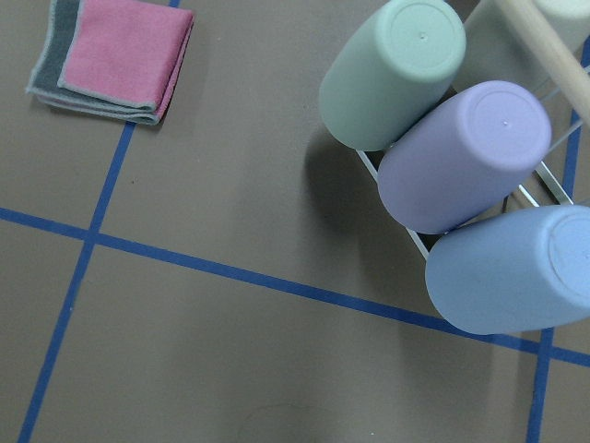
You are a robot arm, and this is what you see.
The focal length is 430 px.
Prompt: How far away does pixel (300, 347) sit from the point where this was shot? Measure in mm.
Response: 359 mm

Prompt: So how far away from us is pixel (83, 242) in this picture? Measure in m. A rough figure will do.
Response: 0.38 m

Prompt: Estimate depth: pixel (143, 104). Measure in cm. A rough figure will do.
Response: 39 cm

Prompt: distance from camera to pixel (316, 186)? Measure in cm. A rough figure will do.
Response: 39 cm

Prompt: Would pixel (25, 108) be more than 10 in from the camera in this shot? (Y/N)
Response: Y

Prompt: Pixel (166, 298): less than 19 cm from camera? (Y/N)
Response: N

